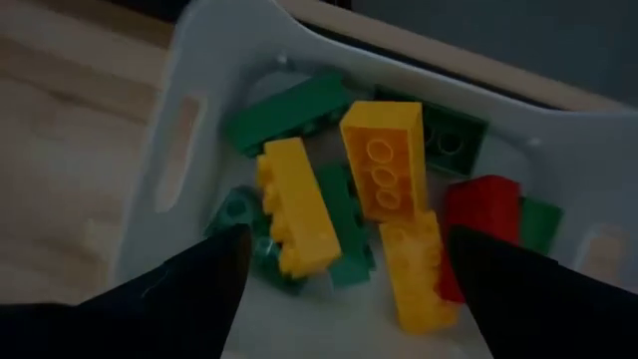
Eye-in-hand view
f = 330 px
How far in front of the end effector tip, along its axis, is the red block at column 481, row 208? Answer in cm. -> 4.8 cm.
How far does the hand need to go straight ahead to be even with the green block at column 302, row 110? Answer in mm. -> 70 mm.
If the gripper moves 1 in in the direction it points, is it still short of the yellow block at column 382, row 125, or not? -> Yes.
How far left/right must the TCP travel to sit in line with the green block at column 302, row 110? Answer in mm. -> Left: 21 mm.
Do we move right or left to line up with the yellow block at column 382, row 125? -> Right.
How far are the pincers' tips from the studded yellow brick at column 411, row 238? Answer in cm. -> 6.9 cm.
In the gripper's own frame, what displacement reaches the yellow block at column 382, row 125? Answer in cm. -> Right: 1.5 cm, up: 3.0 cm and forward: 4.1 cm.
